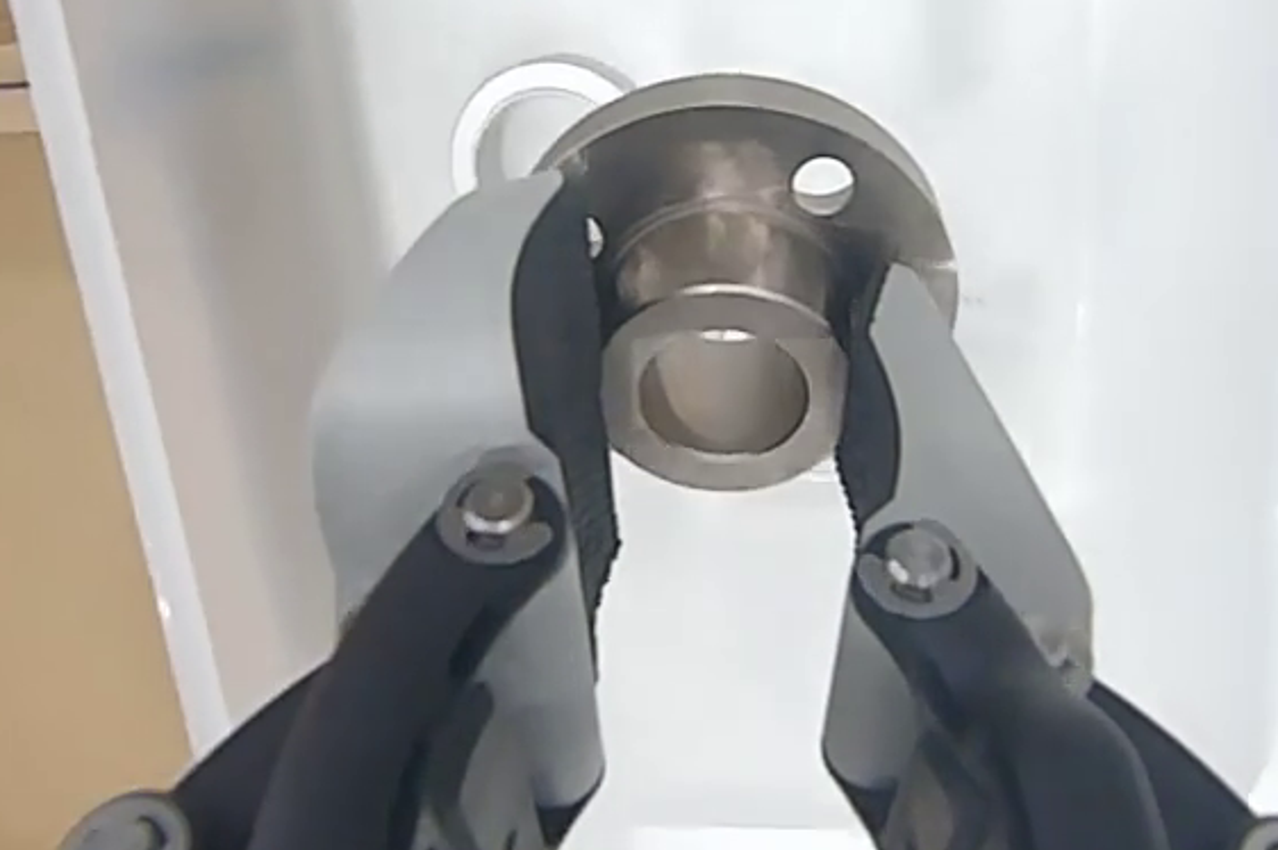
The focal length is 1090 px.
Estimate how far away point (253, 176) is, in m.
0.225
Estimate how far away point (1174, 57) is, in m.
0.239
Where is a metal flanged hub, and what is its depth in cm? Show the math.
Position in the image: (744, 205)
Edges: (723, 77), (806, 466)
Apparent size = √((806 − 723)² + (466 − 77)²) = 398 px
Real size ≈ 4.7 cm
Depth = focal length × real size ÷ apparent size = 1090 × 4.7 ÷ 398 = 12.9 cm
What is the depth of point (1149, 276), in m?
0.253
